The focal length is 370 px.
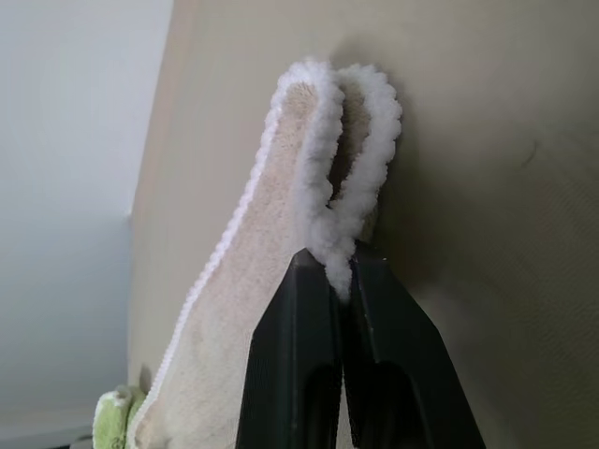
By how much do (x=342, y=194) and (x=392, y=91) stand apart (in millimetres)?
34

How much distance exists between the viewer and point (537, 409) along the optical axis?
0.244 feet

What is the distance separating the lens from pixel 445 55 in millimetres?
94

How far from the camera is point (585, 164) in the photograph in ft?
0.227

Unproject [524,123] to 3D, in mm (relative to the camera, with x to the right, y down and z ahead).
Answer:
(49, -21, 79)

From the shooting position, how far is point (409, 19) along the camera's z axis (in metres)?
0.104

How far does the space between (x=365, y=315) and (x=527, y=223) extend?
42 mm

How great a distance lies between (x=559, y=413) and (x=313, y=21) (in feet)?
0.499

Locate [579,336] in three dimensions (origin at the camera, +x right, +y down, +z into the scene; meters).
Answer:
(0.053, 0.021, 0.069)

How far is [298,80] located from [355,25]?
27 millimetres

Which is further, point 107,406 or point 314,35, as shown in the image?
point 107,406

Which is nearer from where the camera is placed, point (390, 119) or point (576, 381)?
point (576, 381)

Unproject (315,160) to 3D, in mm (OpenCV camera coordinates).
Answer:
(5, -17, 98)

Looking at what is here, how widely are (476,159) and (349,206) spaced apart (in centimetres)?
3.1

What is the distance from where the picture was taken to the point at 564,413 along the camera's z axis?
0.071 metres

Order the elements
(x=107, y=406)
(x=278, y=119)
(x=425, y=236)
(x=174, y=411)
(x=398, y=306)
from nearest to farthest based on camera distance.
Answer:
(x=398, y=306) → (x=425, y=236) → (x=278, y=119) → (x=174, y=411) → (x=107, y=406)

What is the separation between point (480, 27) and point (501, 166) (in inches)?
1.36

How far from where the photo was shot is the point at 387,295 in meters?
0.068

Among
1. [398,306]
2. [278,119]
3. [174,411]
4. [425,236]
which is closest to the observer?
[398,306]

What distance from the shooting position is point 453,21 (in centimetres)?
9.3

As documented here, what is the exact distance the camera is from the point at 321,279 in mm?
71

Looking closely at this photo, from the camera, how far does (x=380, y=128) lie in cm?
10.0

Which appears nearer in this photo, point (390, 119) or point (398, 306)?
point (398, 306)
